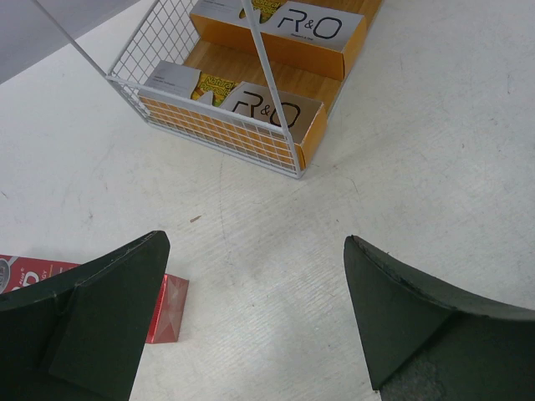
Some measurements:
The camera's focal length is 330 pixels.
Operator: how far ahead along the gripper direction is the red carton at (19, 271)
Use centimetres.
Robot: Still 5.9 cm.
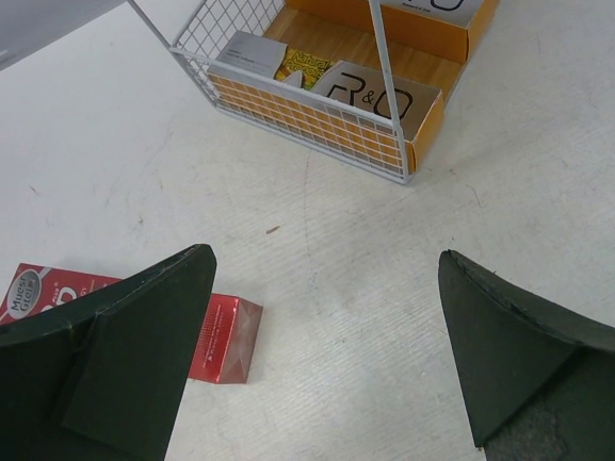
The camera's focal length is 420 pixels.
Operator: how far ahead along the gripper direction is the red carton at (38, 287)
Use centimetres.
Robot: Still 6.8 cm.
